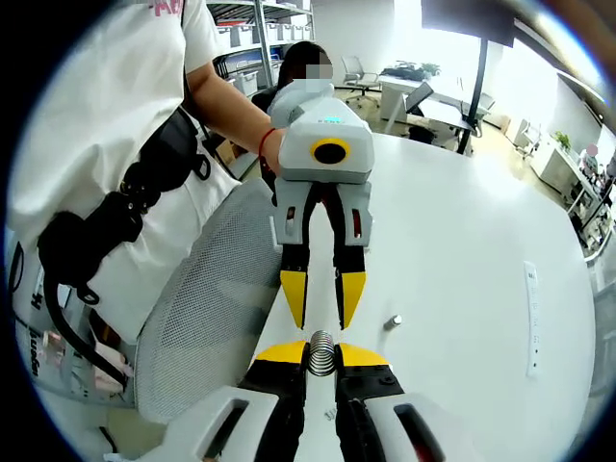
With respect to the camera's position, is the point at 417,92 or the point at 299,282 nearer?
the point at 299,282

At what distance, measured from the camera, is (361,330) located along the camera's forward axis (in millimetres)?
305

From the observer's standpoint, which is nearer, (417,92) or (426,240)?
(426,240)

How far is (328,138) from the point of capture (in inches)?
4.91

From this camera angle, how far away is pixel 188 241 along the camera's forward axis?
21.2 cm

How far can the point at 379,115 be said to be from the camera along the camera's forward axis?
2.366 meters

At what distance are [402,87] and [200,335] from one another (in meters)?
2.253

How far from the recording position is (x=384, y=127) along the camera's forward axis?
2.150 meters

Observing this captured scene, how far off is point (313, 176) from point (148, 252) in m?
0.179

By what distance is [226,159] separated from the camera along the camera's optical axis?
151.2 cm

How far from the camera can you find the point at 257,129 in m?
0.221

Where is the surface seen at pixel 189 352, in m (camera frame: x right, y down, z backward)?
(-0.190, 0.159, -0.233)

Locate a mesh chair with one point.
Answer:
(213, 299)

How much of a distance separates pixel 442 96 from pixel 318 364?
87.21 inches

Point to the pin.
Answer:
(393, 323)

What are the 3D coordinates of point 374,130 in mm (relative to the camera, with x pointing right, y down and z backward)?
(707, -1406, -2116)

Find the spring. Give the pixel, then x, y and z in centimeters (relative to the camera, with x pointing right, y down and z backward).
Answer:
(320, 351), at (0.2, 5.8, -10.2)

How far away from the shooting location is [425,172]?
0.510 m

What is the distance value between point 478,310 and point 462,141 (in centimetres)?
82.1

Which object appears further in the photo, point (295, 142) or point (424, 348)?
point (424, 348)
